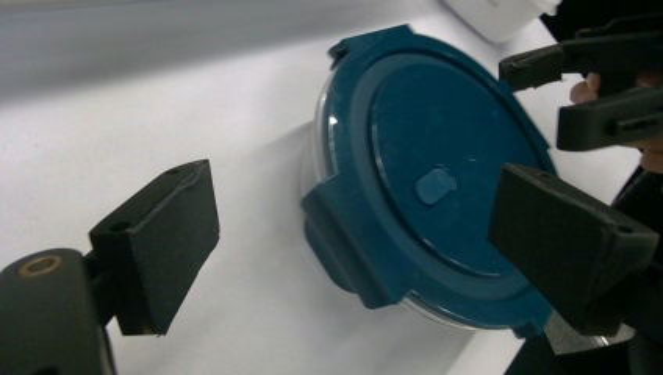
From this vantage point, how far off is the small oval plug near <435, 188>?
About 139mm
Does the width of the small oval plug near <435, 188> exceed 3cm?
No
